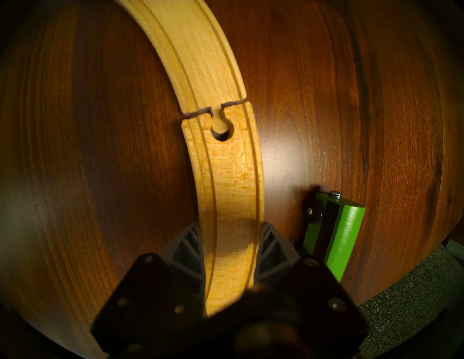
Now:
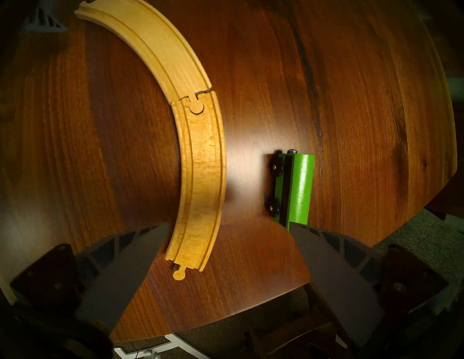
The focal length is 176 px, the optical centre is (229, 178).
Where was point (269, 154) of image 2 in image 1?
[303, 191]
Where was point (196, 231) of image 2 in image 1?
hidden
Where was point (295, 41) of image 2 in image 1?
[351, 46]
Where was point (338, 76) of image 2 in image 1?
[392, 98]
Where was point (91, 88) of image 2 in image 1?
[77, 80]
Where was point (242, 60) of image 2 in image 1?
[285, 61]
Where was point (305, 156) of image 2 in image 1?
[354, 209]
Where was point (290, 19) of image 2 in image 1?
[346, 19]
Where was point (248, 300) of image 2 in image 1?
hidden
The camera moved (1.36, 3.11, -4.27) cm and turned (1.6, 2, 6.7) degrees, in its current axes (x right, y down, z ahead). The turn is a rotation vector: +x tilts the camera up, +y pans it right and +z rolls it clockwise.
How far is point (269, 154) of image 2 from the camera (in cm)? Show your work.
In image 1: (303, 191)
Lens distortion: small
Corrected for the turn = (303, 191) rotated by (-1.6, -2, -6.7) degrees = (297, 187)
Parallax in y = 187 − 154 = 33 px
Pixels from centre = 187 − 178 = 9 px
Depth = (focal length × move down − pixels from centre × move ahead) / parallax = (176 × 3.11 − 9 × (-4.27)) / 33 = (547.36 − (-38.43)) / 33 = 585.79 / 33 = 17.8 cm
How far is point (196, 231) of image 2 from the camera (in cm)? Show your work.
In image 1: hidden, so can't triangulate
Estimated depth ≈ 16.1 cm
